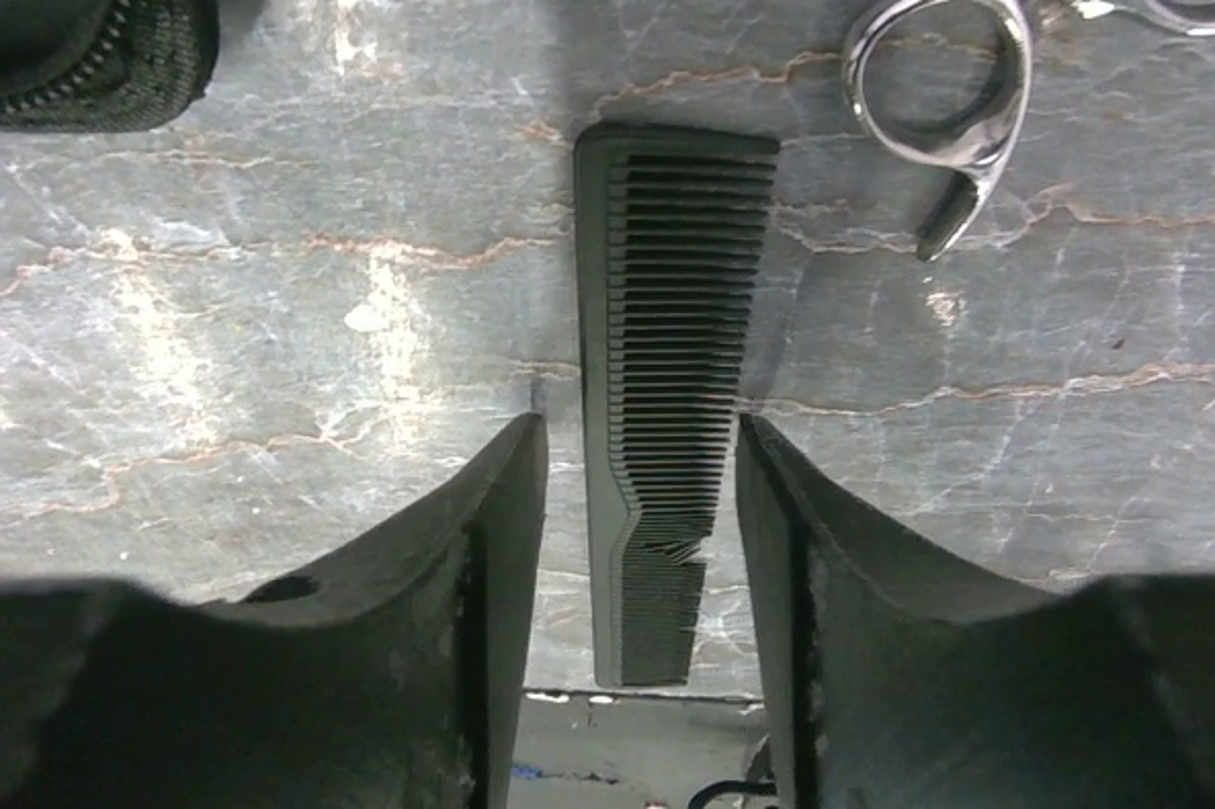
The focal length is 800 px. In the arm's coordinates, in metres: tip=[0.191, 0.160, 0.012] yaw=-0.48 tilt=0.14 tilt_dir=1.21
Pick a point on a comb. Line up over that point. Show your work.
Comb: at (666, 341)
Spot straight below the gripper: (641, 420)
Gap right in the image ~ 0.004 m
Gap up in the image ~ 0.020 m
Image right, in the arm's axes = (cos(yaw), sin(yaw)) = (cos(-0.48), sin(-0.48)) = (0.887, -0.462)
Image up, in the arm's axes = (-sin(yaw), cos(yaw)) = (0.462, 0.887)
Move = gap right * image right + gap up * image up = 0.004 * (0.887, -0.462) + 0.020 * (0.462, 0.887) = (0.013, 0.016) m
New position = tip + move = (0.191, 0.160) + (0.013, 0.016) = (0.204, 0.176) m
Length of the move = sqrt(0.013**2 + 0.016**2) = 0.021 m
Lined up before moving (within 0.02 m)? 0.021 >= 0.02, so no
